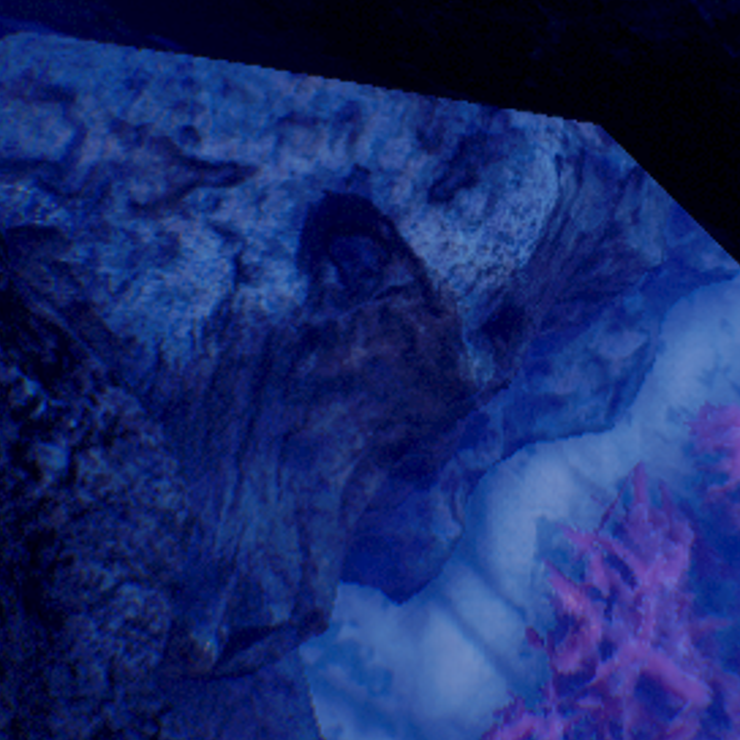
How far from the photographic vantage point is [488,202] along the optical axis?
13.0 feet

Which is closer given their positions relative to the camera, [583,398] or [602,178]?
[602,178]

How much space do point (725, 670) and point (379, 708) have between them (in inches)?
104

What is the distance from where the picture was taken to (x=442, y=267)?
3.92 meters

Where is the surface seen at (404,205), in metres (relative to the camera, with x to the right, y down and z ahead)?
(0.18, -0.76, 3.93)

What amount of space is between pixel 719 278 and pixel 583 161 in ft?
13.9

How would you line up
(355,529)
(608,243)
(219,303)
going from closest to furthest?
(219,303), (608,243), (355,529)

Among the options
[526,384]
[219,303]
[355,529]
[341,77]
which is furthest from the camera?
[526,384]

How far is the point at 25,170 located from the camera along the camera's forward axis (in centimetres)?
377

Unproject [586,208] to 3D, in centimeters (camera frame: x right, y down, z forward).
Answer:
(114, -85, 433)

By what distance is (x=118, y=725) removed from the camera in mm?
2772

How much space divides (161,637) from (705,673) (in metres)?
4.95

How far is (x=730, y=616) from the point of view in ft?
23.2

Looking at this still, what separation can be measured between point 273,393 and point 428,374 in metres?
0.71

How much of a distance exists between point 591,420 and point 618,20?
5962 mm

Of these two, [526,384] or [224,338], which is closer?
[224,338]

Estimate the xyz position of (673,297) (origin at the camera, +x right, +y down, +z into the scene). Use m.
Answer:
(2.83, -0.68, 7.67)

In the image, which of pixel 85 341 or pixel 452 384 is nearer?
pixel 85 341

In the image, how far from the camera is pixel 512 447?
6.99 metres

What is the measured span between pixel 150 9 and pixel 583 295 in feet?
11.2

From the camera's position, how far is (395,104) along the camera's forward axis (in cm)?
406

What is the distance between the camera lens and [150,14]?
9.55ft

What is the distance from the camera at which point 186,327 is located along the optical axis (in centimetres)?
367
